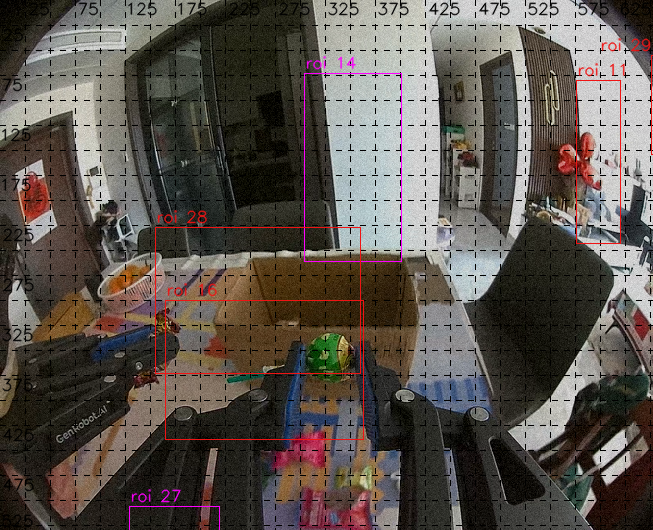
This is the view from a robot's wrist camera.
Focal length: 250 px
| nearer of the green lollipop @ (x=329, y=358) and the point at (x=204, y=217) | the green lollipop @ (x=329, y=358) |
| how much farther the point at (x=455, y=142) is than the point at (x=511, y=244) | 0.94 meters |
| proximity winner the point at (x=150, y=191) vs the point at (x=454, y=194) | the point at (x=150, y=191) |
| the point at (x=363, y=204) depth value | 1.39 meters |
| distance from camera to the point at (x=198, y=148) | 1.44 meters |
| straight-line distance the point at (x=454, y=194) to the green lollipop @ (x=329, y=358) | 3.93 meters |
